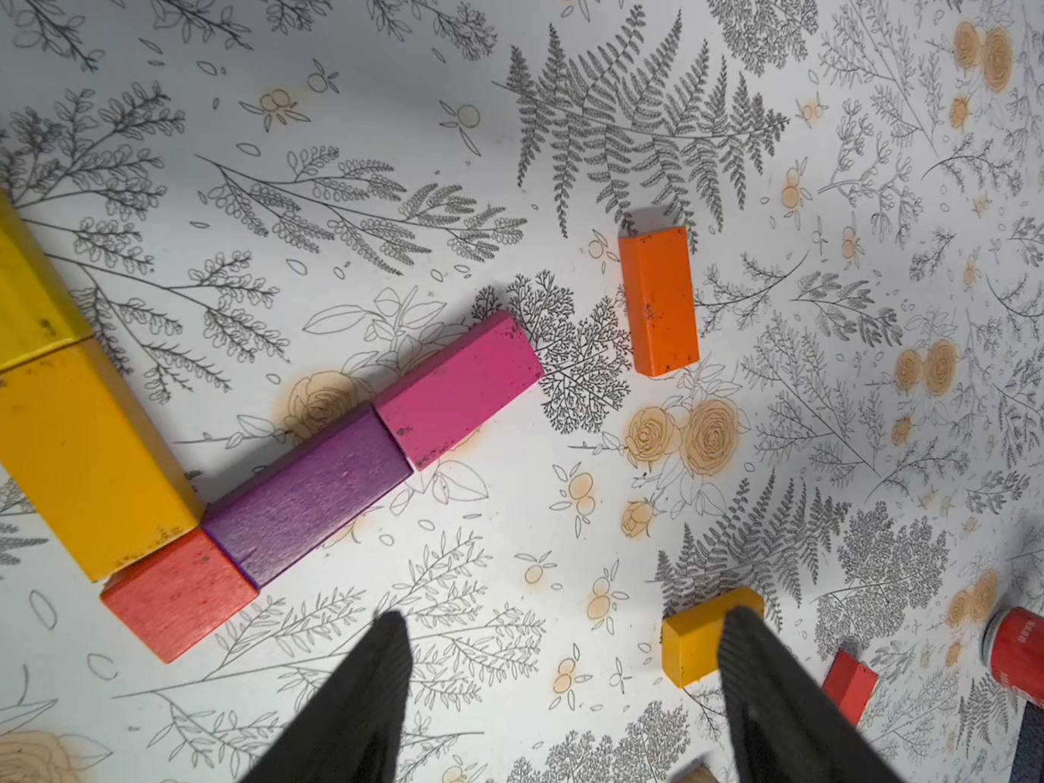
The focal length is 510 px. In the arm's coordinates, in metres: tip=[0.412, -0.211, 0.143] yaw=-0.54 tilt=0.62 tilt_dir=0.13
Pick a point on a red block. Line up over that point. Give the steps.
Red block: at (176, 596)
Spot straight below the gripper: (417, 463)
Offset right in the picture ≈ -0.075 m
Offset up in the picture ≈ -0.029 m
Picture right, in the arm's axes = (cos(yaw), sin(yaw)) = (cos(-0.54), sin(-0.54)) = (0.858, -0.514)
Picture up, in the arm's axes = (-sin(yaw), cos(yaw)) = (0.514, 0.858)
Move = offset right × picture right + offset up × picture up = -0.075 × (0.858, -0.514) + (-0.029) × (0.514, 0.858) = (-0.079, 0.014) m
New position = tip + move = (0.412, -0.211) + (-0.079, 0.014) = (0.333, -0.197) m
Distance to move = √((-0.079)² + 0.014²) = 0.080 m
Lined up to begin with (within 0.02 m)? 0.080 ≥ 0.02, so no
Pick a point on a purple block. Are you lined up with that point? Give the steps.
Purple block: at (337, 472)
Spot straight below the gripper: (417, 463)
Offset right in the picture ≈ -0.027 m
Offset up in the picture ≈ 0.001 m
Picture right, in the arm's axes = (cos(yaw), sin(yaw)) = (cos(-0.54), sin(-0.54)) = (0.858, -0.514)
Picture up, in the arm's axes = (-sin(yaw), cos(yaw)) = (0.514, 0.858)
Move = offset right × picture right + offset up × picture up = -0.027 × (0.858, -0.514) + 0.001 × (0.514, 0.858) = (-0.023, 0.015) m
New position = tip + move = (0.412, -0.211) + (-0.023, 0.015) = (0.389, -0.196) m
Distance to move = √((-0.023)² + 0.015²) = 0.027 m
Lined up (within 0.02 m)? 0.027 ≥ 0.02, so no
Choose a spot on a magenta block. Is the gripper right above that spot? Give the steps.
Magenta block: at (448, 397)
Spot straight below the gripper: (417, 463)
Offset right in the picture ≈ 0.011 m
Offset up in the picture ≈ 0.022 m
Picture right, in the arm's axes = (cos(yaw), sin(yaw)) = (cos(-0.54), sin(-0.54)) = (0.858, -0.514)
Picture up, in the arm's axes = (-sin(yaw), cos(yaw)) = (0.514, 0.858)
Move = offset right × picture right + offset up × picture up = 0.011 × (0.858, -0.514) + 0.022 × (0.514, 0.858) = (0.021, 0.013) m
New position = tip + move = (0.412, -0.211) + (0.021, 0.013) = (0.433, -0.198) m
Distance to move = √(0.021² + 0.013²) = 0.025 m
Lined up (within 0.02 m)? 0.025 ≥ 0.02, so no
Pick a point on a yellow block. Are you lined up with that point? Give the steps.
Yellow block: at (60, 419)
Spot straight below the gripper: (417, 463)
Offset right in the picture ≈ -0.096 m
Offset up in the picture ≈ 0.026 m
Picture right, in the arm's axes = (cos(yaw), sin(yaw)) = (cos(-0.54), sin(-0.54)) = (0.858, -0.514)
Picture up, in the arm's axes = (-sin(yaw), cos(yaw)) = (0.514, 0.858)
Move = offset right × picture right + offset up × picture up = -0.096 × (0.858, -0.514) + 0.026 × (0.514, 0.858) = (-0.069, 0.072) m
New position = tip + move = (0.412, -0.211) + (-0.069, 0.072) = (0.343, -0.139) m
Distance to move = √((-0.069)² + 0.072²) = 0.100 m
Lined up (within 0.02 m)? 0.100 ≥ 0.02, so no
